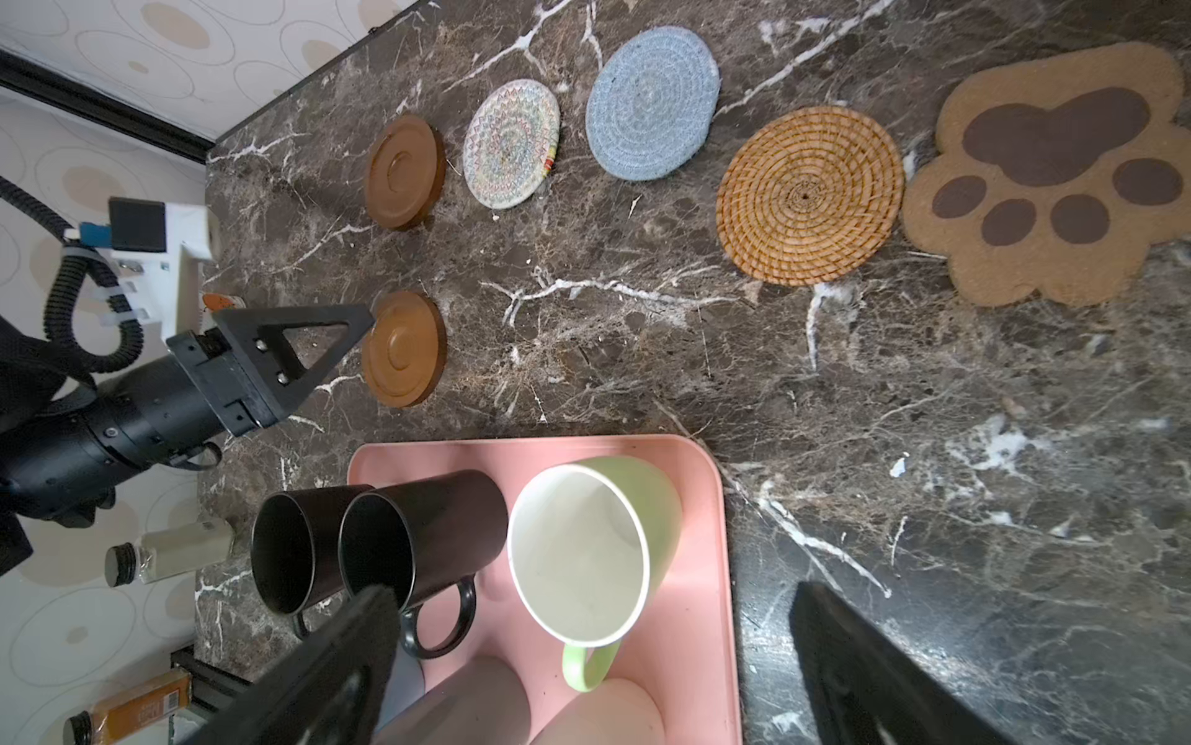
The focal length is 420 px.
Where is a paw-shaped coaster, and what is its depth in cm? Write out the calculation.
Location: (1048, 197)
Endpoints: (1031, 62), (1064, 303)
Size in the image = sqrt((1064 - 1031)**2 + (303 - 62)**2) = 243 px
True size ~ 12.0 cm
Depth = focal length * true size / size in the image = 420 * 12.0 / 243 = 20.7 cm
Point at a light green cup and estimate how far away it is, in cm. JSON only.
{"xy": [597, 510], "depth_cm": 27.6}
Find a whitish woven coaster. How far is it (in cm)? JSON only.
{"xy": [510, 141], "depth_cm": 37.0}
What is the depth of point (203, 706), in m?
0.56
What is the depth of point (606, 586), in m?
0.24
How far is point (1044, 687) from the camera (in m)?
0.21
